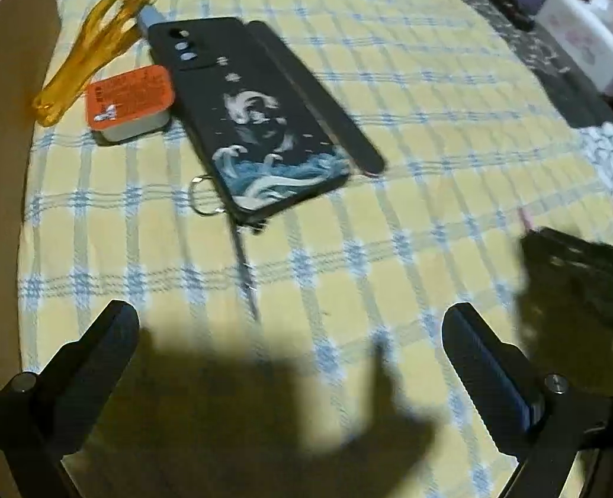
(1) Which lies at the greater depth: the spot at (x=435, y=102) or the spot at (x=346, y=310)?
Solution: spot at (x=435, y=102)
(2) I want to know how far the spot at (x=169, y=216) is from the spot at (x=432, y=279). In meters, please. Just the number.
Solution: 0.144
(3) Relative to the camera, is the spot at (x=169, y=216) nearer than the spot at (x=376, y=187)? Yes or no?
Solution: yes
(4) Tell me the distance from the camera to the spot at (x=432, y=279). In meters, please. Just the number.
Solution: 0.195
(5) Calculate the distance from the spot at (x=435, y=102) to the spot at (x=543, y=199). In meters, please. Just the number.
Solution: 0.118
